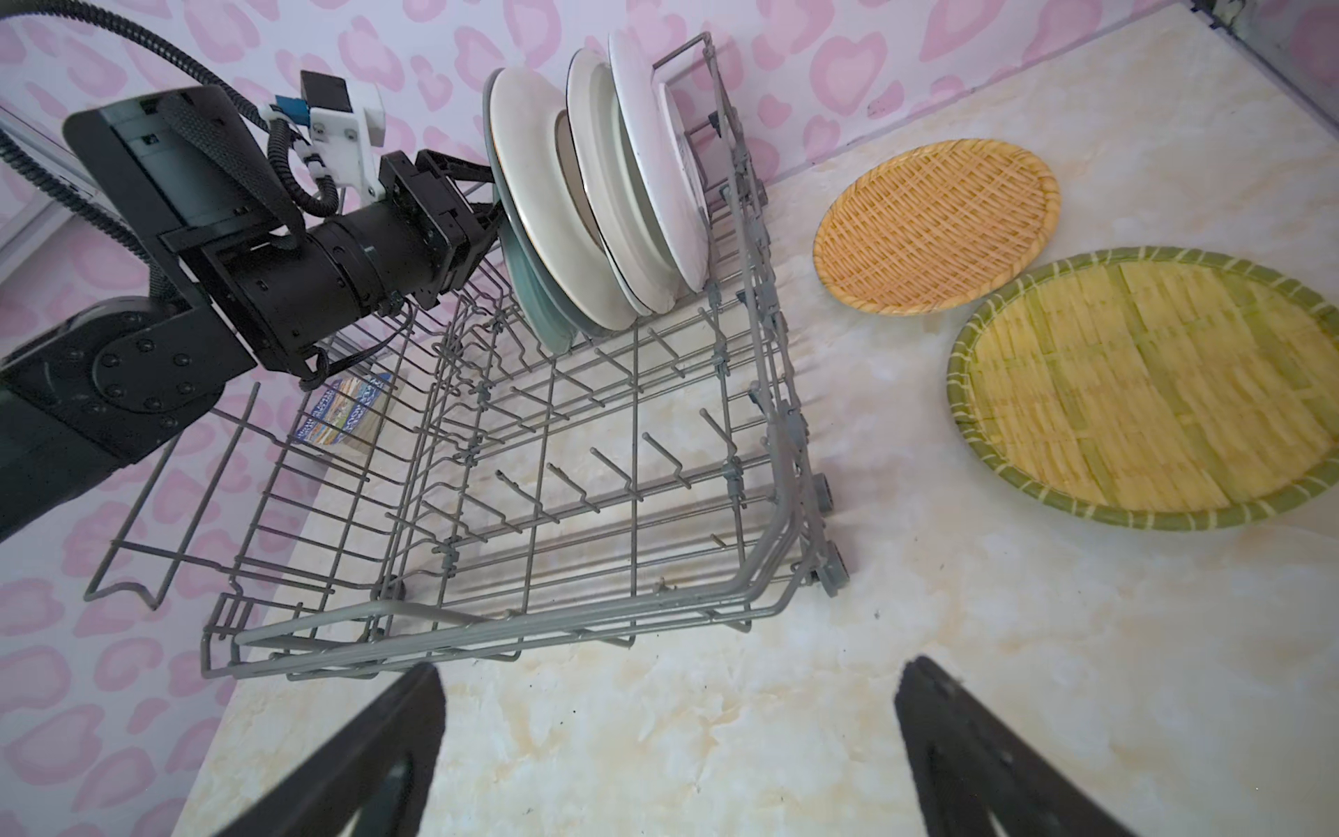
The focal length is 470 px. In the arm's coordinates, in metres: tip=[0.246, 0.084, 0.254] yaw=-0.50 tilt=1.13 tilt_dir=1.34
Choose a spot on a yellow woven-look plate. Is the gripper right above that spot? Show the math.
Yellow woven-look plate: at (946, 219)
Going straight down, the gripper lands at: (866, 730)
Offset right in the picture ~ 0.148 m
Offset up in the picture ~ 0.342 m
Picture right, in the arm's axes = (cos(yaw), sin(yaw)) = (cos(-0.50), sin(-0.50)) = (0.878, -0.479)
Picture up, in the arm's axes = (-sin(yaw), cos(yaw)) = (0.479, 0.878)
Move = offset right * picture right + offset up * picture up = 0.148 * (0.878, -0.479) + 0.342 * (0.479, 0.878) = (0.294, 0.229) m
Goal = tip + move = (0.246, 0.084) + (0.294, 0.229) = (0.540, 0.313) m
Distance to move = sqrt(0.294**2 + 0.229**2) = 0.373 m
Lined up (within 0.02 m)? 0.373 >= 0.02, so no
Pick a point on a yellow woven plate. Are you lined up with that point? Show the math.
Yellow woven plate: at (1146, 367)
Going straight down, the gripper lands at: (866, 730)
Offset right in the picture ~ 0.204 m
Offset up in the picture ~ 0.169 m
Picture right, in the arm's axes = (cos(yaw), sin(yaw)) = (cos(-0.50), sin(-0.50)) = (0.878, -0.479)
Picture up, in the arm's axes = (-sin(yaw), cos(yaw)) = (0.479, 0.878)
Move = offset right * picture right + offset up * picture up = 0.204 * (0.878, -0.479) + 0.169 * (0.479, 0.878) = (0.260, 0.051) m
Goal = tip + move = (0.246, 0.084) + (0.260, 0.051) = (0.506, 0.135) m
Distance to move = sqrt(0.260**2 + 0.051**2) = 0.265 m
Lined up (within 0.02 m)? 0.265 >= 0.02, so no
